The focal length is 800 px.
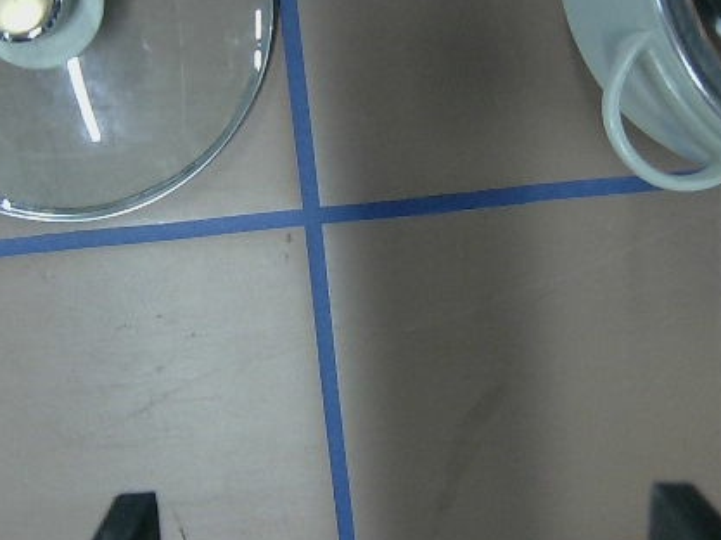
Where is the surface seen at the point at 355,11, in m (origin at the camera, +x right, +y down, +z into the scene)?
(-0.003, -0.141, 0.427)

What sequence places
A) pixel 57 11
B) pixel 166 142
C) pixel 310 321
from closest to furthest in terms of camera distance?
1. pixel 57 11
2. pixel 166 142
3. pixel 310 321

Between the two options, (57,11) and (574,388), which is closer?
(57,11)

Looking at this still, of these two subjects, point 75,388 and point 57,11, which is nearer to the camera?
point 57,11

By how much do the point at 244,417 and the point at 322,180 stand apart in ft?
0.500

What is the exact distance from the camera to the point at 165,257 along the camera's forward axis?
460mm

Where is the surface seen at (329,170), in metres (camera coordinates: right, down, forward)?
(-0.018, -0.056, 0.450)

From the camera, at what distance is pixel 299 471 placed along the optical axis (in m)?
0.499

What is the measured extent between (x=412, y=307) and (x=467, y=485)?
0.121m

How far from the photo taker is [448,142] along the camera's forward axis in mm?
448

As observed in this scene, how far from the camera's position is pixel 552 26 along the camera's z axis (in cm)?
43.4

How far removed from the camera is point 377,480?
50.3 cm

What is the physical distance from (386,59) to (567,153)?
0.116 metres

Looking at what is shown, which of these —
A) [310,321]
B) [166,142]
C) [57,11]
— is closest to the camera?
[57,11]

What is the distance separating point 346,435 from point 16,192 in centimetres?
24.0

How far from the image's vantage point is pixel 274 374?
482 mm

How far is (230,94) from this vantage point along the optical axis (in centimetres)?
43.6

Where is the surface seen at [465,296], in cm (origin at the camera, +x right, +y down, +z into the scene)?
(6.2, 1.5, 47.3)

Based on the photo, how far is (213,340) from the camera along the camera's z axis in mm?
475

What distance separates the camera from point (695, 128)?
336 millimetres

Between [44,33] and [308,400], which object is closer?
[44,33]

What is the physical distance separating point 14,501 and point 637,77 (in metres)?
0.430

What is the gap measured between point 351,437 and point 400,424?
30 mm
